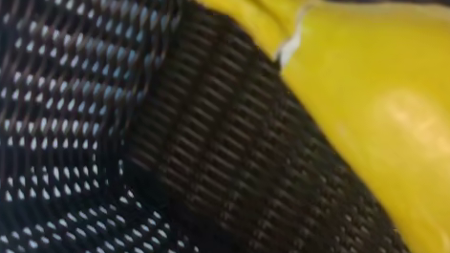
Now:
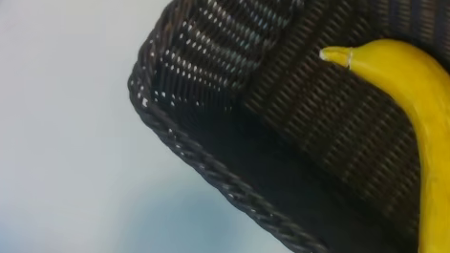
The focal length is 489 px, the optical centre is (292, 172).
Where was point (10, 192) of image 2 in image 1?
out of view
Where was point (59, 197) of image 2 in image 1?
out of view
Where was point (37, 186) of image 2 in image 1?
out of view
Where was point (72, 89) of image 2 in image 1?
out of view
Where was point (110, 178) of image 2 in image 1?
out of view
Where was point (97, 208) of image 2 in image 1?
out of view
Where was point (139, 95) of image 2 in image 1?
out of view
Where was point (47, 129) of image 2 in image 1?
out of view
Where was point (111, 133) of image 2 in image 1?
out of view
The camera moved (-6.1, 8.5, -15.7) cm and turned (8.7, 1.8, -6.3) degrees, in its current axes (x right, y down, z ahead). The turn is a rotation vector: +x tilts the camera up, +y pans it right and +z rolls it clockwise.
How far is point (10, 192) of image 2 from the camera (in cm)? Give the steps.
Match in image 1: out of view, so can't triangulate
Estimated depth ≈ 51.8 cm
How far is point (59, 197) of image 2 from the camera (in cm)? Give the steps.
Match in image 1: out of view, so can't triangulate
Estimated depth ≈ 49.8 cm
